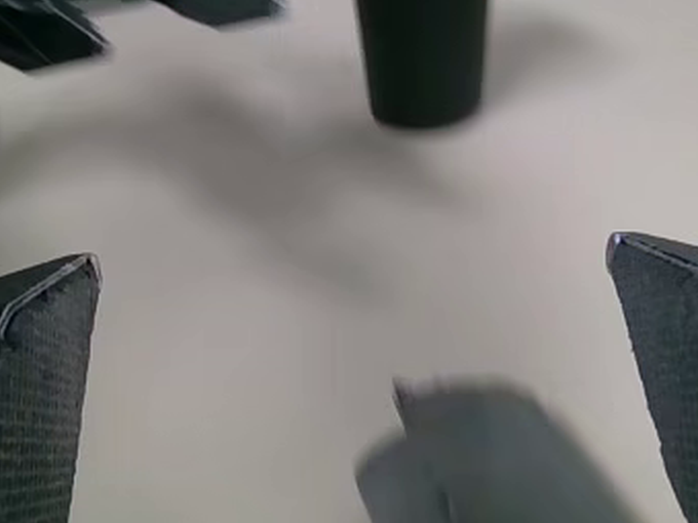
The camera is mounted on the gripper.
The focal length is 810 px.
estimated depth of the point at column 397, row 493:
0.24 m
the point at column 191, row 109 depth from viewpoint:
0.45 m
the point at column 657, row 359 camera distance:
0.09 m
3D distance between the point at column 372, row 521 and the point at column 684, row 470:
0.15 m
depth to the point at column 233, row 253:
0.34 m
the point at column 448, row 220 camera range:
0.34 m
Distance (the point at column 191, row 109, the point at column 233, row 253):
0.14 m
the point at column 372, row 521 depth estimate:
0.23 m
